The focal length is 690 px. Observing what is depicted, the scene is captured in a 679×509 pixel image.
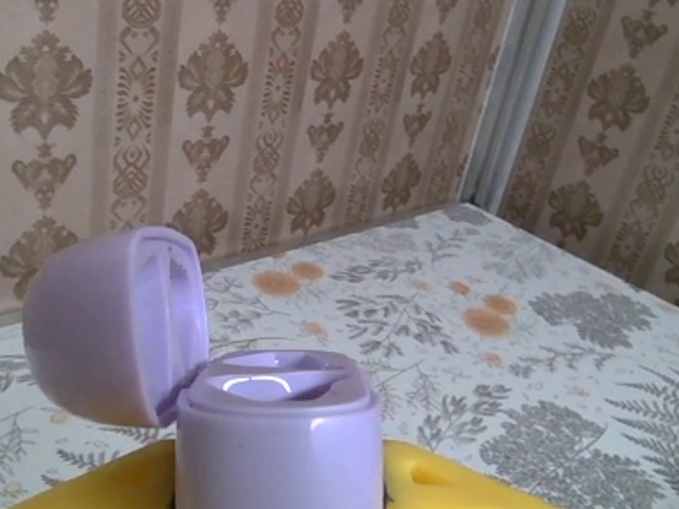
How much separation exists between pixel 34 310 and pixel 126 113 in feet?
1.55

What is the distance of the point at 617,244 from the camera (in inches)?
31.83

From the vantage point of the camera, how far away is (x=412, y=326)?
578mm

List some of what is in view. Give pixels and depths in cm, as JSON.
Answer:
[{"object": "lilac charging case", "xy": [278, 495], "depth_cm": 5.9}]

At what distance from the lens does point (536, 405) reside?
0.52 metres

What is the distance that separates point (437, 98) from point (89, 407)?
0.75 m

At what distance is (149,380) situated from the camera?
62mm

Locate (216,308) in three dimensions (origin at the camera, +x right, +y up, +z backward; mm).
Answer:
(-97, -42, -539)

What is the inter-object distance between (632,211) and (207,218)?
1.553 ft

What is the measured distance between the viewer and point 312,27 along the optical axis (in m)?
0.60

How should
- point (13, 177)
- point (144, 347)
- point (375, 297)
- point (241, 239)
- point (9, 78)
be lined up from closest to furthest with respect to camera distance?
point (144, 347), point (9, 78), point (13, 177), point (375, 297), point (241, 239)

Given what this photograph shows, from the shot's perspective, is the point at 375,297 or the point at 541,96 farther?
the point at 541,96

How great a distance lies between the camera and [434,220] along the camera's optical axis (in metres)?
0.78

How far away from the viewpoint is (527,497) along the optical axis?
0.08 metres

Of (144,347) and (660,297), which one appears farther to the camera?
(660,297)

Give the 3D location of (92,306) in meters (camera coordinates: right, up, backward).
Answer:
(-0.022, -0.005, -0.060)

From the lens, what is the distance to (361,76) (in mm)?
670

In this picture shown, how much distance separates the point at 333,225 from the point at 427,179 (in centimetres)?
15.1
